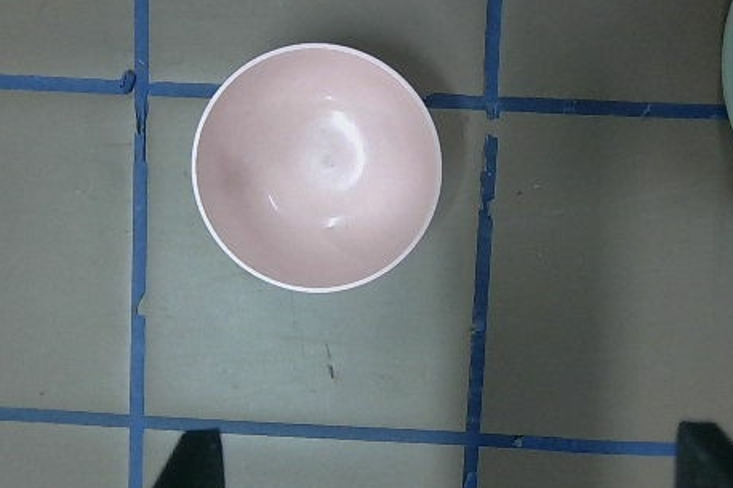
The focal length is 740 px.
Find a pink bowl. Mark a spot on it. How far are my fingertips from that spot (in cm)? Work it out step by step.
Where the fingertips would meet: at (444, 445), depth ≈ 16.0 cm
Pink bowl: at (316, 173), depth ≈ 50.3 cm
Forward = object depth - fingertip depth = 50.3 - 16.0 = 34.3 cm
Right of the fingertips ≈ -6.2 cm
Down from the fingertips ≈ -6.0 cm
Total distance = √(forward² + right² + down²) = √(34.3² + (-6.2)² + (-6.0)²) = 35.4 cm
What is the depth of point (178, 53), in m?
0.50
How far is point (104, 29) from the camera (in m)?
0.50
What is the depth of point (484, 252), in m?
0.51
